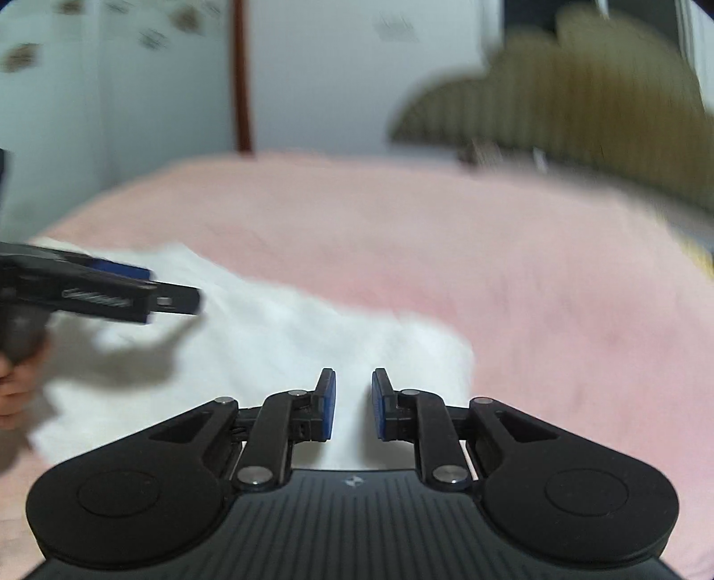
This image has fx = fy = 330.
Q: please estimate depth for the headboard near (580, 89)
I need it in millimeters. Leave out the unit.
A: 931
Q: So how much further back is point (410, 145) than point (490, 216), then (millimeters)? Leave out the unit.
A: 1008
Q: In terms of distance from the camera, does point (298, 127) exceed point (174, 63)? Reply YES or NO.
A: YES
Q: Tell me the distance from the camera to point (472, 225). I need it in millimeters. Leave out the unit.
A: 322
Q: At what distance from the camera does point (212, 448) appear (millimeters)? Leave out the unit.
A: 64
Q: Looking at this photo, what's the depth of point (229, 435) (millimeters)? Leave out the unit.
A: 74
Q: Find the distance between point (410, 145) and the headboard near (580, 89). I need it in millimeters. Leave out the unit.
A: 820
